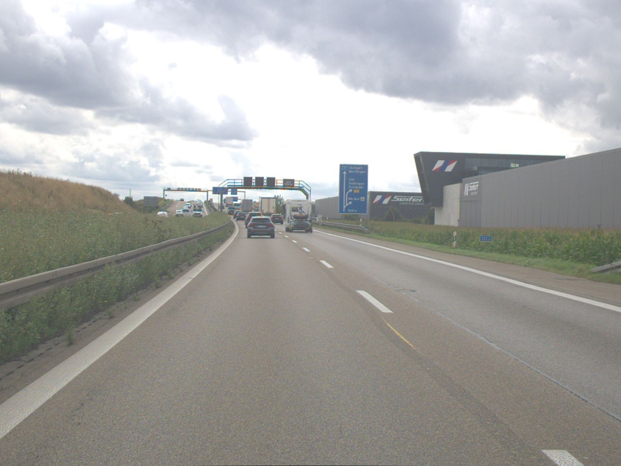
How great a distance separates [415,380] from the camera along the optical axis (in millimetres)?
12338

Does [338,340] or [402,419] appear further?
[338,340]

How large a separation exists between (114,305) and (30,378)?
8740mm

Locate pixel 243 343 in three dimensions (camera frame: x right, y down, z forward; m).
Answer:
(-0.79, 1.29, 15.60)

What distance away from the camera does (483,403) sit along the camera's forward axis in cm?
1091

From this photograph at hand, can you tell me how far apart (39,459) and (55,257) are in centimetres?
895

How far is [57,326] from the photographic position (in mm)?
15801

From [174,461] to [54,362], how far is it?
18.9 ft

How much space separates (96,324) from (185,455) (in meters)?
10.2

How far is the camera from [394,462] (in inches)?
323

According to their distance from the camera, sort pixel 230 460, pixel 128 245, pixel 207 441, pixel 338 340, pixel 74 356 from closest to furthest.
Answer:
pixel 230 460, pixel 207 441, pixel 74 356, pixel 338 340, pixel 128 245

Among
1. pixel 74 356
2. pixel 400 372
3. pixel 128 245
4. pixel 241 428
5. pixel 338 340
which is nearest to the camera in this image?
pixel 241 428

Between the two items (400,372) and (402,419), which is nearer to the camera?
(402,419)

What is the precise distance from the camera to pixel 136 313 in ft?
64.7

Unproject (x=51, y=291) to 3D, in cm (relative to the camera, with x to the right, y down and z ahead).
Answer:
(-317, 71, 1623)

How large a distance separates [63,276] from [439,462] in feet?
30.5

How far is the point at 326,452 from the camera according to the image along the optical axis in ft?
28.1

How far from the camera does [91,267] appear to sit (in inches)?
759

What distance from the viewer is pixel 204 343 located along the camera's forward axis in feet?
50.8

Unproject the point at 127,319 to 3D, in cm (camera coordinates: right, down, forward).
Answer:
(-260, 122, 1887)

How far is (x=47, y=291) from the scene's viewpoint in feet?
51.5

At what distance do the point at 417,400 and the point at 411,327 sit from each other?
22.6ft
